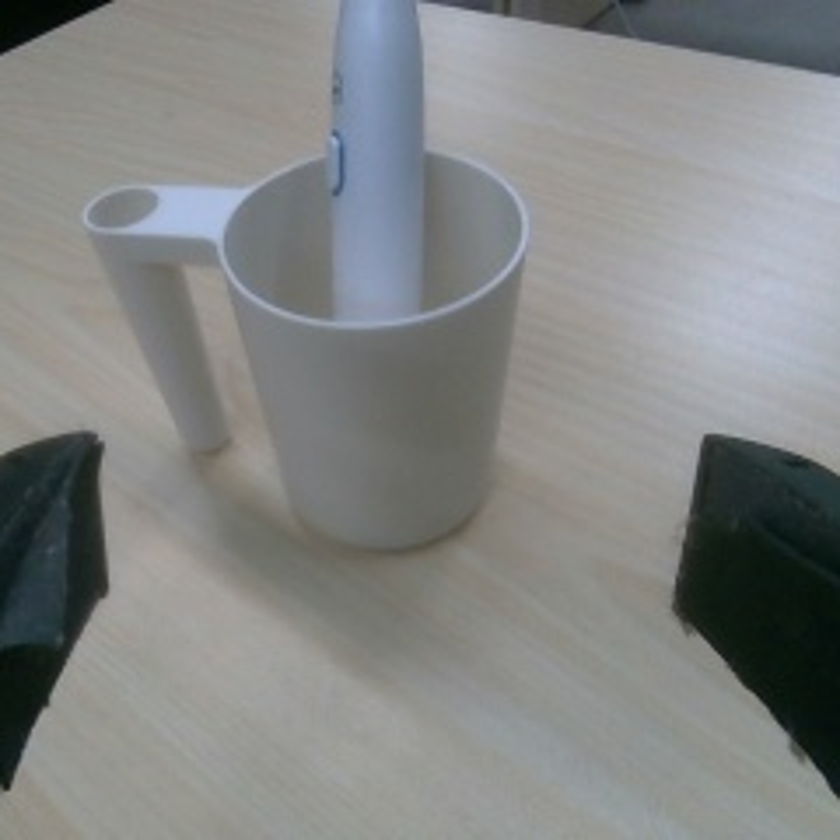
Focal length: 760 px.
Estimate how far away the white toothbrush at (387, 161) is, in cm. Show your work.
True span: about 2.4 cm
Edges: (327, 161), (421, 161)
Span in the image = 421 - 327 = 94 px
Distance from the camera = focal length * true span / span in the image = 760 * 2.4 / 94 = 19.4 cm
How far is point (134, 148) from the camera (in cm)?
43.0
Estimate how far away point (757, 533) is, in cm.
8.3
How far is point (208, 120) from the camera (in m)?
0.443
